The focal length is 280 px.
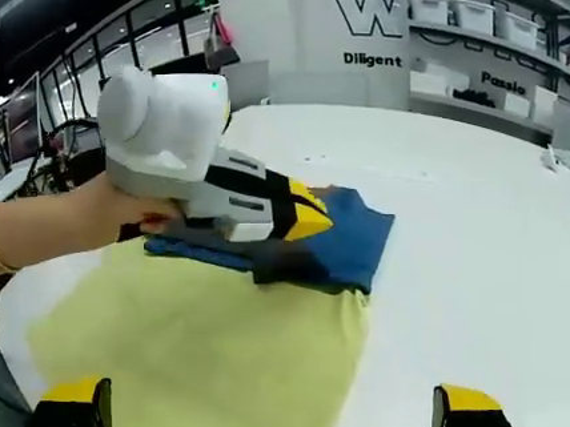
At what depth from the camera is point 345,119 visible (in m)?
0.837

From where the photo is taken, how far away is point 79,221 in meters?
0.177

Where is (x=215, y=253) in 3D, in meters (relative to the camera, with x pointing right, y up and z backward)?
(-0.083, -0.047, -0.325)

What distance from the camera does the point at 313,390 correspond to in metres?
0.179

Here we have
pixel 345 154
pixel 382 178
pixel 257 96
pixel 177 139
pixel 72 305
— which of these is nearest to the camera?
pixel 177 139

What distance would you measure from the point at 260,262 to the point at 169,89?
207mm

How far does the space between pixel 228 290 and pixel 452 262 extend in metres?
0.253

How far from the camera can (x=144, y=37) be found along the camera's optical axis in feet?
10.520

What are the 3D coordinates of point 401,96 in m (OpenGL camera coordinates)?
(1.071, 1.114, -2.290)

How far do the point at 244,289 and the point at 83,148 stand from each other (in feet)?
9.565

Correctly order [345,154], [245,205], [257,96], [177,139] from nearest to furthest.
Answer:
[177,139], [245,205], [345,154], [257,96]

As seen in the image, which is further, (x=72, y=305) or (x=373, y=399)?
(x=72, y=305)

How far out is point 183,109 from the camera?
5.88 inches

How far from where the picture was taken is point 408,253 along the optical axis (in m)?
0.299

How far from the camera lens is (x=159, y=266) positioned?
318 mm

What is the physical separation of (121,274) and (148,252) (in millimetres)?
49

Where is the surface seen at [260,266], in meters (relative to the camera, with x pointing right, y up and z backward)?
(-0.026, -0.057, -0.297)

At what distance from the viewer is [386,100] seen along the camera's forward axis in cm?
237.1

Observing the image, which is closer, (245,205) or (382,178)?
(245,205)

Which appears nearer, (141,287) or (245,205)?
(245,205)

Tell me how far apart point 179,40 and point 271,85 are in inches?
80.69

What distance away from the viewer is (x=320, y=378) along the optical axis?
18.7 cm

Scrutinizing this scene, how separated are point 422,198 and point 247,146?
426 millimetres
